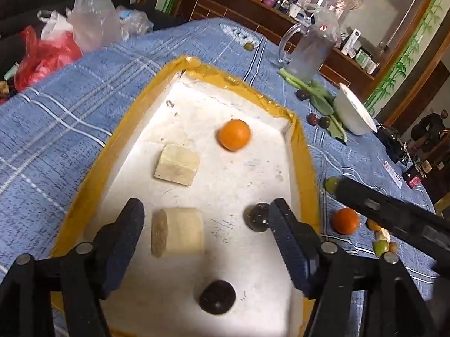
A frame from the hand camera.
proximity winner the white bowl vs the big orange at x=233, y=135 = The big orange
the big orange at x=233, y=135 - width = 3.7 centimetres
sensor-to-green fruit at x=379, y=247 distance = 22.9 centimetres
